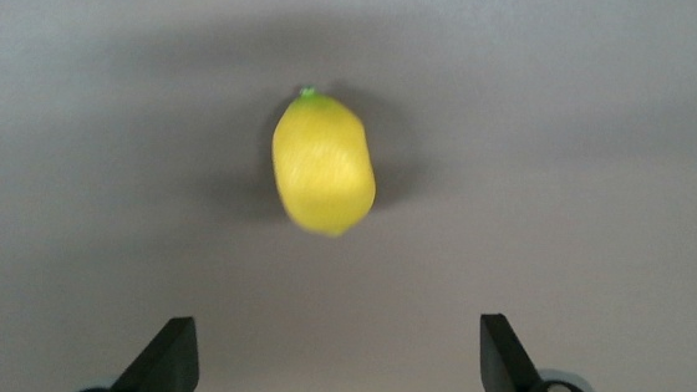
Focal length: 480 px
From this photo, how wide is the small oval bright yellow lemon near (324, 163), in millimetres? 62 mm
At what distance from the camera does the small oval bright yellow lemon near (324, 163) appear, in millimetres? 288 mm
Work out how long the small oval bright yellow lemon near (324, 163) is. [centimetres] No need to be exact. 10 cm
